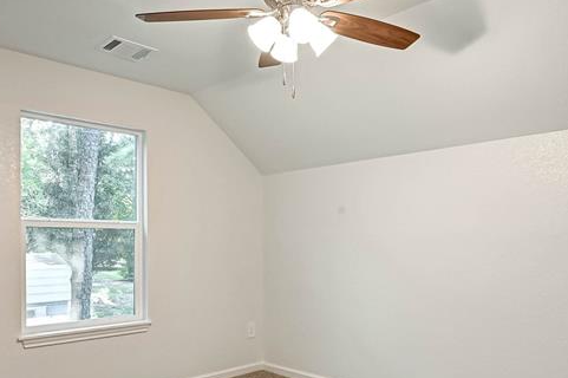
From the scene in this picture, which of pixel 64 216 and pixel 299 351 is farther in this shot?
pixel 299 351

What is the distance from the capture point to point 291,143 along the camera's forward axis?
13.8 feet

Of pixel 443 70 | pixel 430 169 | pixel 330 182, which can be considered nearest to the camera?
pixel 443 70

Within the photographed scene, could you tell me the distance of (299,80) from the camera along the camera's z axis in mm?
3623

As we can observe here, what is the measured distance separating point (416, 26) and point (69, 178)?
243 centimetres

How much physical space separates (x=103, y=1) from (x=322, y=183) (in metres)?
2.12

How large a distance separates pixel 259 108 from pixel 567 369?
2.67m

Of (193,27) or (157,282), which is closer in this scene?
(193,27)

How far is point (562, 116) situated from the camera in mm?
2849

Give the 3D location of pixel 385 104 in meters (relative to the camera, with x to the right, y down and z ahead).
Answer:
(0.65, -0.52, 3.41)

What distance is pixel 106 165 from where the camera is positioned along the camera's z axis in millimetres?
3881

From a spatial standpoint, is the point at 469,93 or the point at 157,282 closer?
the point at 469,93

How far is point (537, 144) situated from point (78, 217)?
2.97 meters

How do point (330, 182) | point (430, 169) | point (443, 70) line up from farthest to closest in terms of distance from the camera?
point (330, 182)
point (430, 169)
point (443, 70)

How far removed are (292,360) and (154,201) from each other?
176 centimetres

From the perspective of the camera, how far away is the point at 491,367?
307 cm

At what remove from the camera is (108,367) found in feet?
12.0

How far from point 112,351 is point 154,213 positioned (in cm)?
104

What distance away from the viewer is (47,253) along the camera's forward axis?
3532 mm

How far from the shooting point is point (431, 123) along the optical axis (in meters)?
3.34

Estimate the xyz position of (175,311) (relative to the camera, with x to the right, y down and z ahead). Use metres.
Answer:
(-0.84, 0.96, 4.07)

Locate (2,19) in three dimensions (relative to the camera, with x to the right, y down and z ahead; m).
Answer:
(-1.48, -0.88, 2.99)

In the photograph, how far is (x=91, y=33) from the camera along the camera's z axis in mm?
3153
